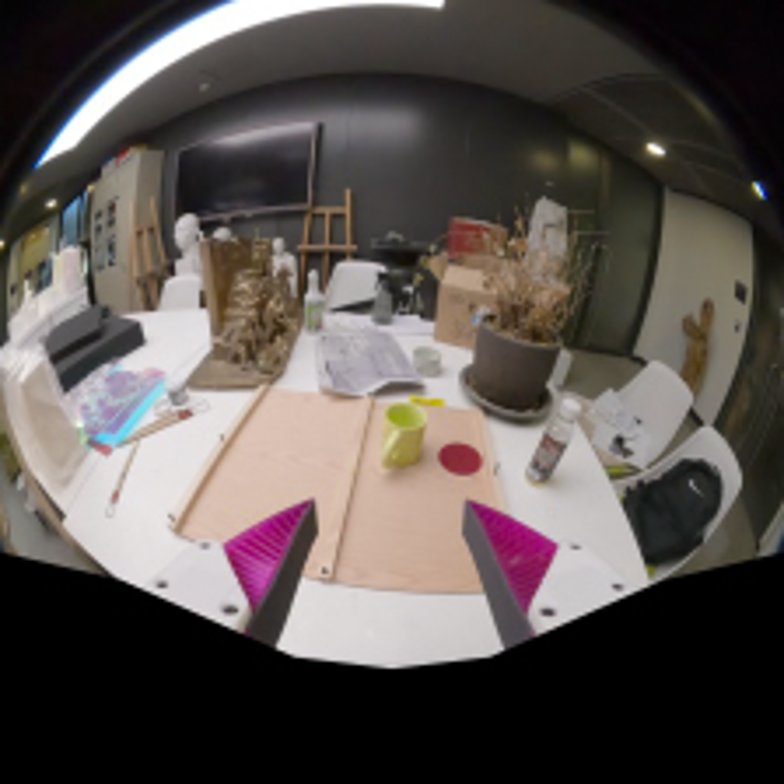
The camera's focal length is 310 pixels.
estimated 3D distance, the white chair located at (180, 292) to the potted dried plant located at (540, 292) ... 83.4 in
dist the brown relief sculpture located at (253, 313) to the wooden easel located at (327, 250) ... 77.3 in
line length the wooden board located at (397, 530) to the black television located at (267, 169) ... 111.1 in
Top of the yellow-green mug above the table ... 3.8 in
